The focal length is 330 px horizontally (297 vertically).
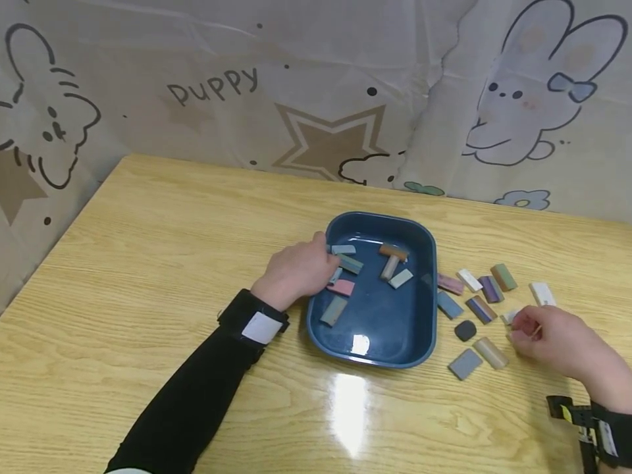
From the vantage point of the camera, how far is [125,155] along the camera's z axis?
2.137ft

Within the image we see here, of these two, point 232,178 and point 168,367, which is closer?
point 168,367

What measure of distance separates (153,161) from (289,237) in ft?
1.119

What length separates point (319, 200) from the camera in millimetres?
613

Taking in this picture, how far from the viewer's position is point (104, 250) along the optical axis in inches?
20.83

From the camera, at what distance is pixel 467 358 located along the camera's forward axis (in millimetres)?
455

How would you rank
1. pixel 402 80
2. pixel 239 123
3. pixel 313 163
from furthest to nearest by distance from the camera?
1. pixel 313 163
2. pixel 239 123
3. pixel 402 80

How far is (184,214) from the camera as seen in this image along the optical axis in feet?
1.922

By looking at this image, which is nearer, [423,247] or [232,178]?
[423,247]

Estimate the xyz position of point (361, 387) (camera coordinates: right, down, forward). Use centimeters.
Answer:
(6.1, 22.1, 43.3)

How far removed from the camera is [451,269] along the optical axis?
1.763ft

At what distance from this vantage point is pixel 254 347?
36.8 centimetres

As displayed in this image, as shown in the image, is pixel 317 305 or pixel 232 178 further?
pixel 232 178

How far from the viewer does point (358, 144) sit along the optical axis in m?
0.536

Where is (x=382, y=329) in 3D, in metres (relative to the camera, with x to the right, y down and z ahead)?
(0.096, 0.147, 0.468)

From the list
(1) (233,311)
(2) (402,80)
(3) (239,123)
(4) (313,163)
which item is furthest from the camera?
(4) (313,163)

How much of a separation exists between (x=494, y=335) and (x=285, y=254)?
33.4 cm

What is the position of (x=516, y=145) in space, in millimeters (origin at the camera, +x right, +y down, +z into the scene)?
(308, -157, 503)

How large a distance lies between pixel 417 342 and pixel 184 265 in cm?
37.0

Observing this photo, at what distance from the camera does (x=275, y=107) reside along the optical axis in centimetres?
50.1

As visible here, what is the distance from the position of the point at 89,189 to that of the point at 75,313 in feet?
0.856

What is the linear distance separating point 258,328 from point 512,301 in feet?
1.286

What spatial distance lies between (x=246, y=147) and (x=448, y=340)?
1.597 ft
